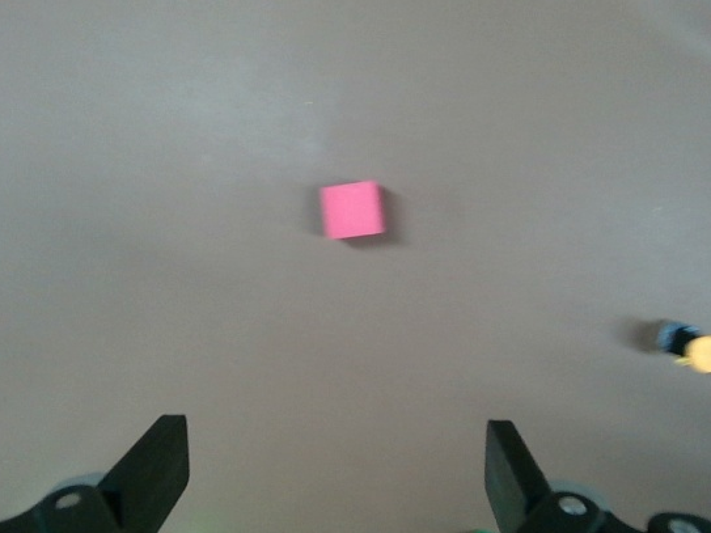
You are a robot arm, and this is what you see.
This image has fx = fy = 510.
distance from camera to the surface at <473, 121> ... 23.6 in
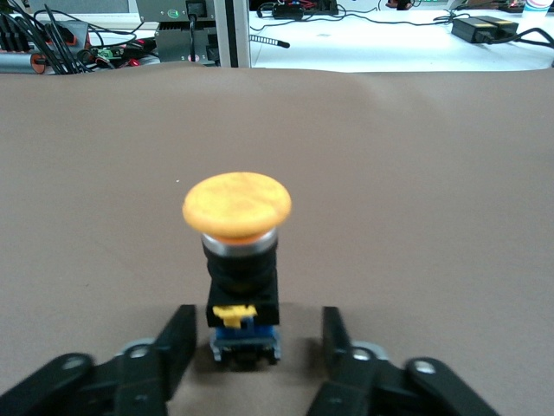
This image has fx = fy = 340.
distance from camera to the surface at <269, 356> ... 5.6 in
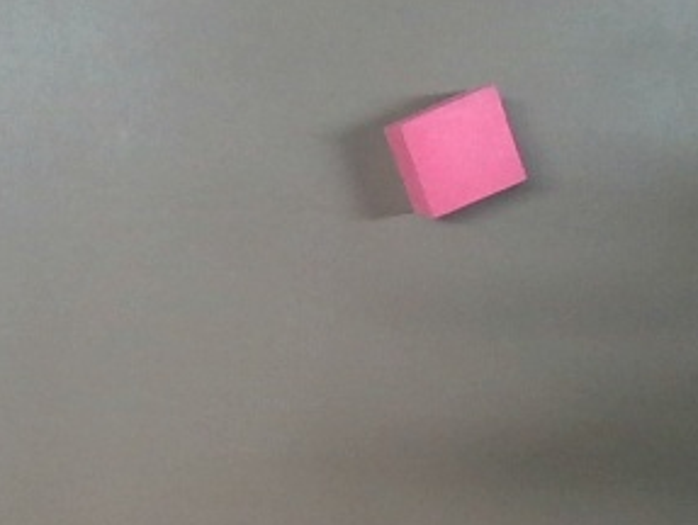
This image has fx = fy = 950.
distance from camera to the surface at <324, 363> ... 25.6 in
